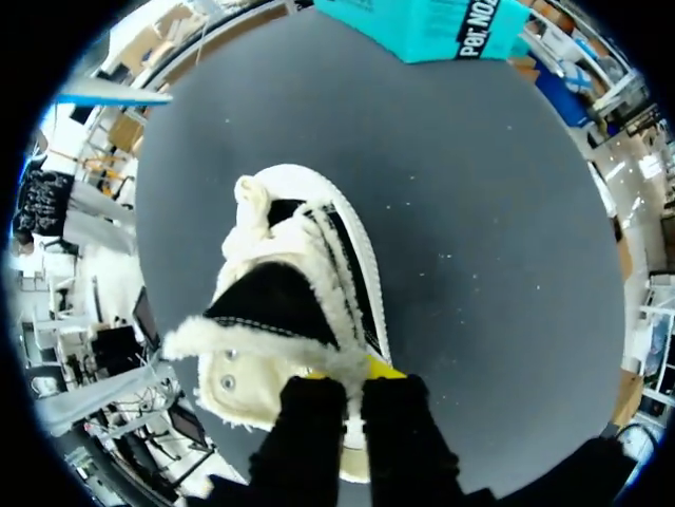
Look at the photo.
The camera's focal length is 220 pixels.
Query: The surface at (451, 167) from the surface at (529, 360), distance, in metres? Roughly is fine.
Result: about 0.22 metres
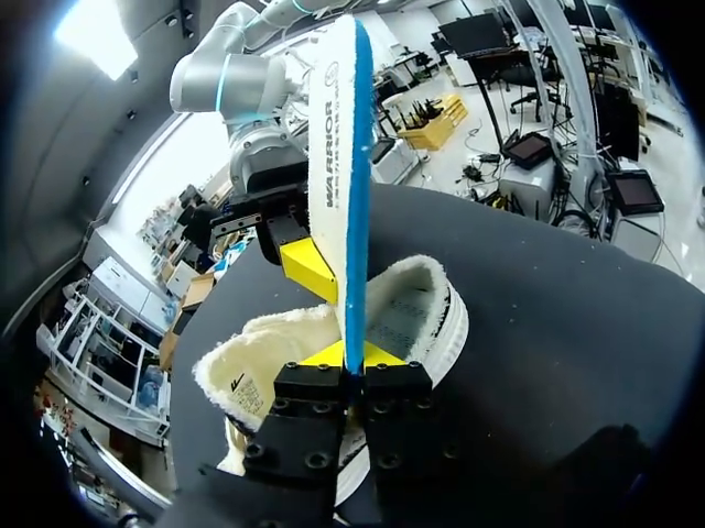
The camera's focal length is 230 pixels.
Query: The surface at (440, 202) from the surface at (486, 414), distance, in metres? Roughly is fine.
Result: about 0.23 metres
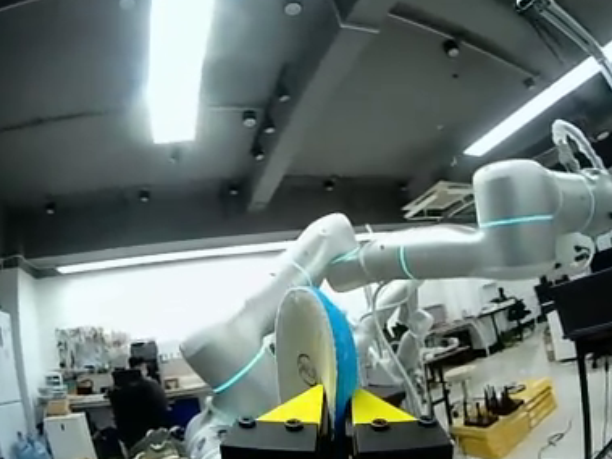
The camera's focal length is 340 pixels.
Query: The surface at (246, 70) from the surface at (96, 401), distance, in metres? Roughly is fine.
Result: about 4.17 metres
